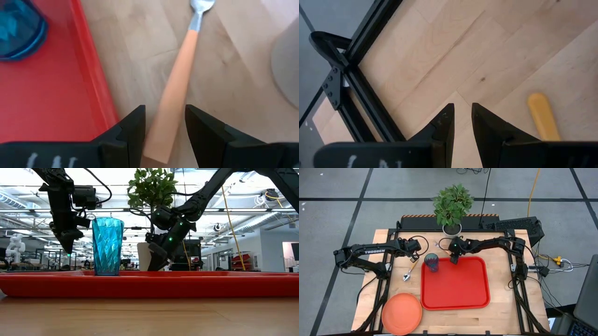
**Question:** I want to know the distance between the gripper fingertips and the orange-handled utensil near (175, 88).
[A] 1.9 centimeters
[B] 3.3 centimeters
**Answer:** A

